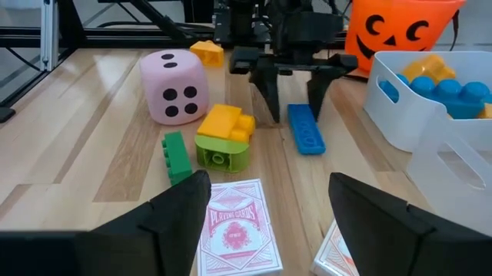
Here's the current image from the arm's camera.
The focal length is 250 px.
Would an on-camera flash light the pink card pack at [238, 250] less strongly than the yellow block at [226, 125]?
No
A rangefinder aimed at the pink card pack at [238, 250] accidentally measured the yellow block at [226, 125] instead. Is the resulting reading for the pink card pack at [238, 250] too high or too low?
Too high
